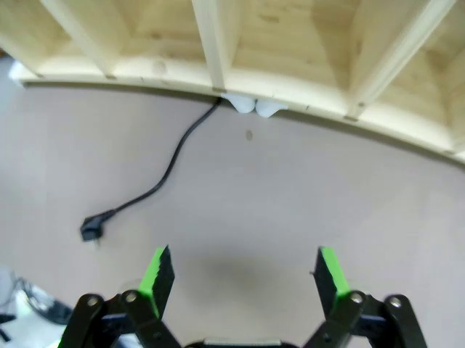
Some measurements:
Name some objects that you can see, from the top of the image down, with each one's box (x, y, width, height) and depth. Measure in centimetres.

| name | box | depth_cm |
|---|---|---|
| wooden shelf | [0, 0, 465, 162] | 20.8 |
| white plastic piece | [221, 93, 35, 20] | 39.5 |
| white plastic piece | [256, 99, 32, 19] | 39.1 |
| black power plug | [81, 210, 35, 31] | 35.7 |

